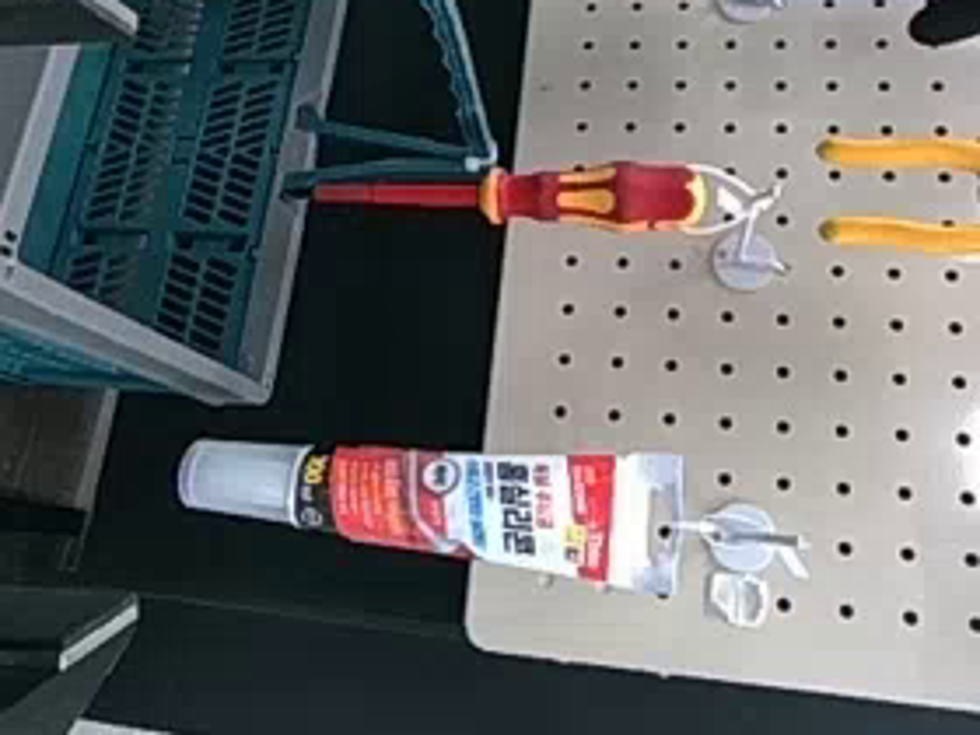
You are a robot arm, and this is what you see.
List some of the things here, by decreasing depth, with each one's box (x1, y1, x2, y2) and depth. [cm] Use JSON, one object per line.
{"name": "white plastic hook", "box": [686, 164, 788, 290], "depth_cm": 41.6}
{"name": "white plastic hook", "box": [672, 504, 808, 581], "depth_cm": 37.2}
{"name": "red screwdriver", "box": [312, 161, 707, 231], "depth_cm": 33.8}
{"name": "silicone sealant tube", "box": [178, 441, 682, 595], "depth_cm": 29.8}

